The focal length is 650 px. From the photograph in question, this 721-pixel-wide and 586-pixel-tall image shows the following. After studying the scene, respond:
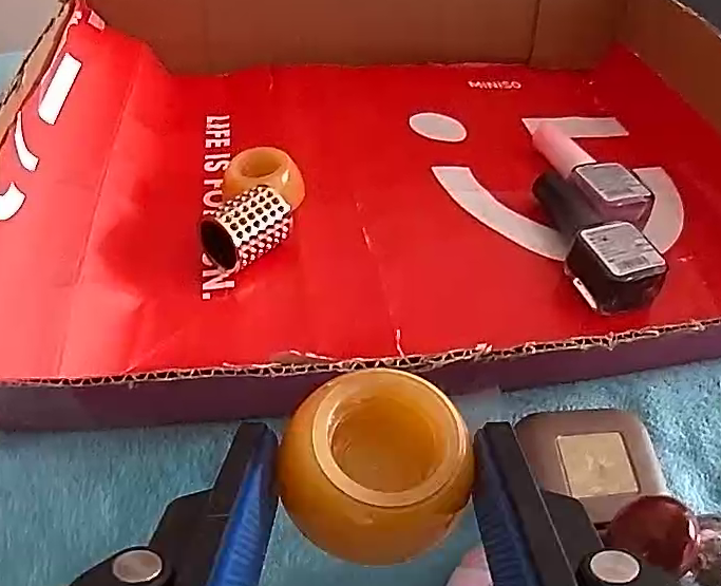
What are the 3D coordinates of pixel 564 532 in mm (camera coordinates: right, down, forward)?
(29, 35, 86)

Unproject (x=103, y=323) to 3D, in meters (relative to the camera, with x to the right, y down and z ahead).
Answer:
(-0.091, 0.011, 0.220)

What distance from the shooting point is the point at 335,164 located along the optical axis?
1.023ft

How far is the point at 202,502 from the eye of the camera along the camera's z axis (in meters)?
0.095

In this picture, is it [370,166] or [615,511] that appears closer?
[615,511]

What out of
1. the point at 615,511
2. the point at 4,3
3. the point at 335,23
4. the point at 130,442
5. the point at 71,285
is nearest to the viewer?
the point at 615,511

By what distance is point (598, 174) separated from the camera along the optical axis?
0.945 feet

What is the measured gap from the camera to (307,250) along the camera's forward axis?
0.265 m

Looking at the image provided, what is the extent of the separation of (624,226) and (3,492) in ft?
0.846

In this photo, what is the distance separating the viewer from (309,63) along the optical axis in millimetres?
389

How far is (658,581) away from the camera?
0.236 ft

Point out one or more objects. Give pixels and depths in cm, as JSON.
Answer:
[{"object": "grey square case", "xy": [588, 457], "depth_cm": 18.6}, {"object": "amber round pot", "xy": [374, 481], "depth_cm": 11.3}, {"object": "studded metal cylinder", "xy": [248, 229], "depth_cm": 24.2}, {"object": "red-brown cap", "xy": [695, 540], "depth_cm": 15.1}]

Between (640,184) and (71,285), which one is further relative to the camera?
(640,184)

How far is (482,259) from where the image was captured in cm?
26.9

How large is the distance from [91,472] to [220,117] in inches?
8.55

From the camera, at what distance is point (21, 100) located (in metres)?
0.236

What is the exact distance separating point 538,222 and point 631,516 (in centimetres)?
16.5

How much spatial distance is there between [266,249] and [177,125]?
0.411 feet
